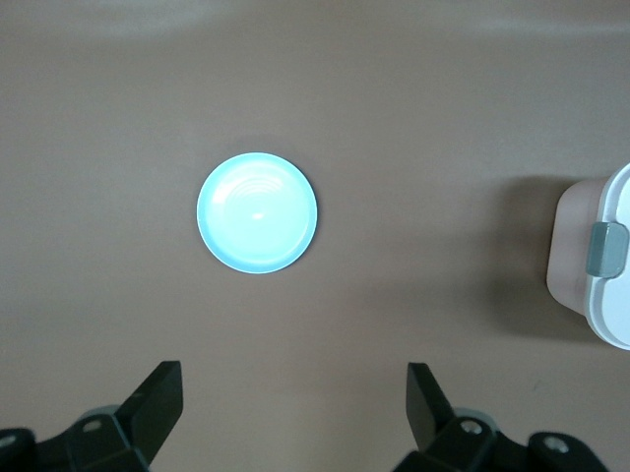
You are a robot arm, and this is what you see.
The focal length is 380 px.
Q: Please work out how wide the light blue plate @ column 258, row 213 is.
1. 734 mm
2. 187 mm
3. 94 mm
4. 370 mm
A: 2
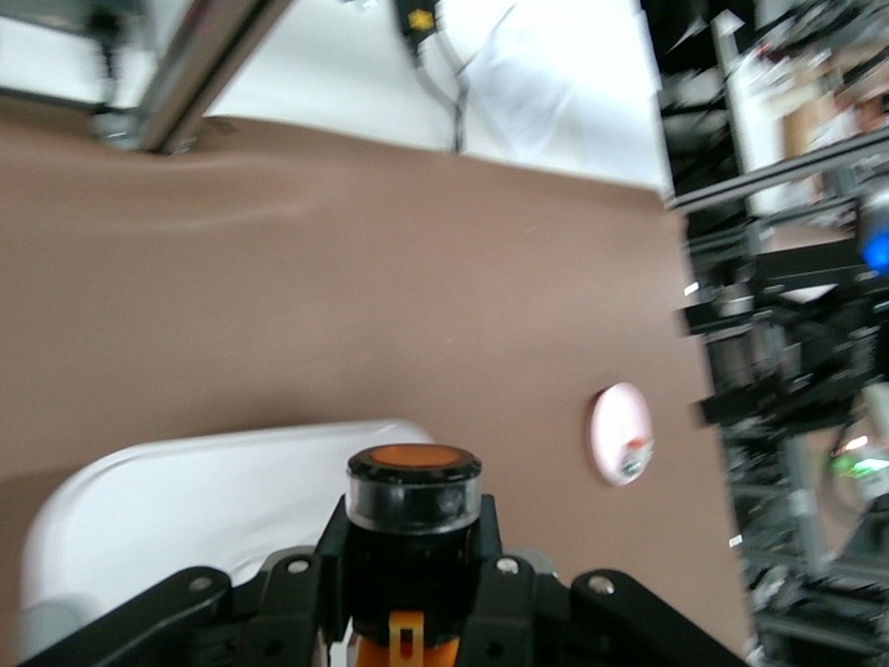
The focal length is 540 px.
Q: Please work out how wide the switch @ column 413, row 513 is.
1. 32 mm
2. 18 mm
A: 1
